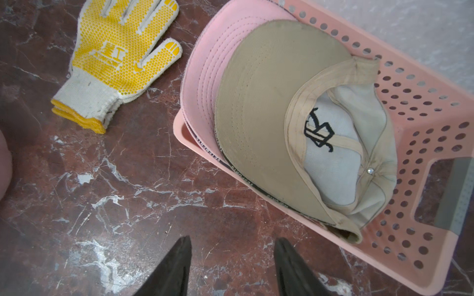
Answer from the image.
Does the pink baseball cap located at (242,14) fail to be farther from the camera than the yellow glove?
Yes

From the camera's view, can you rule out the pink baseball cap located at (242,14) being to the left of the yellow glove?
Yes

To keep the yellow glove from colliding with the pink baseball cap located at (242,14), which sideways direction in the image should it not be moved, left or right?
Right

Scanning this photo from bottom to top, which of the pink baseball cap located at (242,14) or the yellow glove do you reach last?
The pink baseball cap

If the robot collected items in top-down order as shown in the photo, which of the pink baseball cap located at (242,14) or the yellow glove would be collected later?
The yellow glove

